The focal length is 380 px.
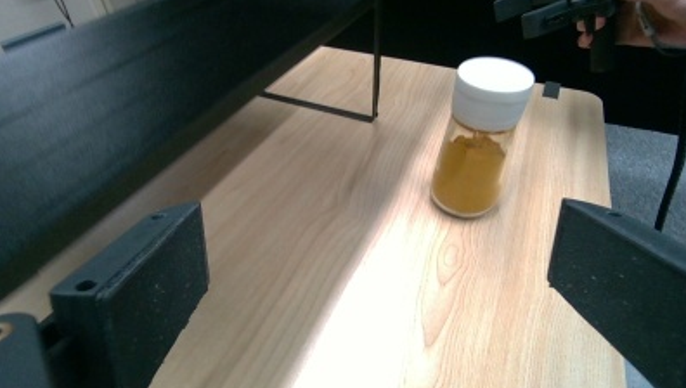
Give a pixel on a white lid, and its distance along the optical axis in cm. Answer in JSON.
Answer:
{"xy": [492, 94], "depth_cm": 30.0}

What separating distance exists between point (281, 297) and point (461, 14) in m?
1.133

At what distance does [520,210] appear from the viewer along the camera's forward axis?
413 mm

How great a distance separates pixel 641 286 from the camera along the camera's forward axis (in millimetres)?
71

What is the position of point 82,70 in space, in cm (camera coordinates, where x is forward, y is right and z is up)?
(26.5, -18.7, 8.9)

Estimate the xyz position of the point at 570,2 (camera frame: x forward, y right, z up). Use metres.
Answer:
(0.402, 0.244, 0.205)

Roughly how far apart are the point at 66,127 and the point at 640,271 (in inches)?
10.34

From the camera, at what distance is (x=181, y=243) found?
0.082 m

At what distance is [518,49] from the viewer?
3.881 feet

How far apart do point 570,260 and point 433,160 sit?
400 mm

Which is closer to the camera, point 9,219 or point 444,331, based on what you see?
point 9,219

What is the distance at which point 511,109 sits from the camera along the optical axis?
31.0 centimetres

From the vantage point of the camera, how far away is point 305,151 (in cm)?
49.7

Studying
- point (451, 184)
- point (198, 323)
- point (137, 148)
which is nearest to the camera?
point (137, 148)

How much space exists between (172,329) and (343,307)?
0.860 ft

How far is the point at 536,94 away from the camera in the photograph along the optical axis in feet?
1.979

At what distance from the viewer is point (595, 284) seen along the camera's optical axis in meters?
0.083

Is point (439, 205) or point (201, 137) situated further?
point (439, 205)
